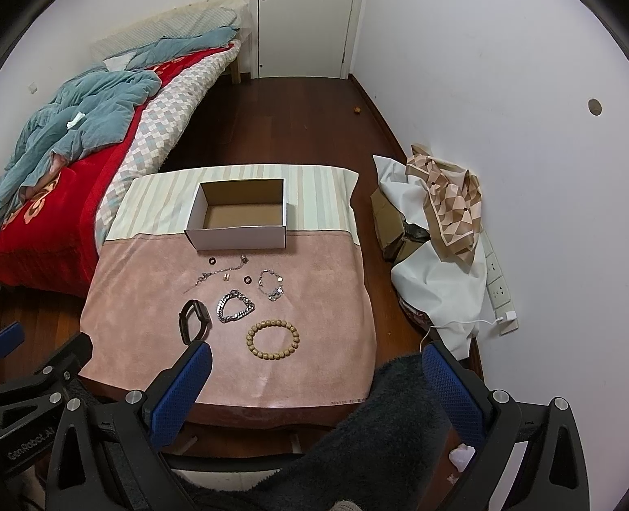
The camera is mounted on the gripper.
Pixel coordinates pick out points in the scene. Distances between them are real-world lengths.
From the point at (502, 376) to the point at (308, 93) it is 225 cm.
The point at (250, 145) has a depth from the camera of 135 cm.
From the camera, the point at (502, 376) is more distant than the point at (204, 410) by 29 cm.
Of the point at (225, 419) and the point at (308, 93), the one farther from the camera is the point at (308, 93).
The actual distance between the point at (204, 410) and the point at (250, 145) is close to 138 cm.
